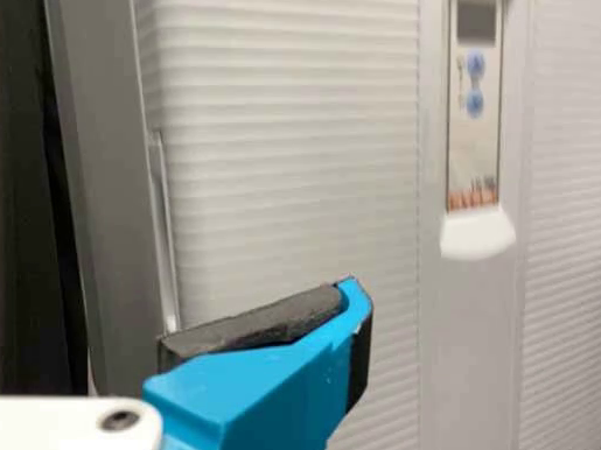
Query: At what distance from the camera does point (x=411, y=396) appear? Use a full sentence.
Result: Looking through the camera, point (x=411, y=396) is about 283 millimeters away.
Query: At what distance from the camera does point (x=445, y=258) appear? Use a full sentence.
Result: Looking through the camera, point (x=445, y=258) is about 282 millimeters away.
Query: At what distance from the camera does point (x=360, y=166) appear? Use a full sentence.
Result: Looking through the camera, point (x=360, y=166) is about 246 millimeters away.
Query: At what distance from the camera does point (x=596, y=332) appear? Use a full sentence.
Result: Looking through the camera, point (x=596, y=332) is about 378 millimeters away.
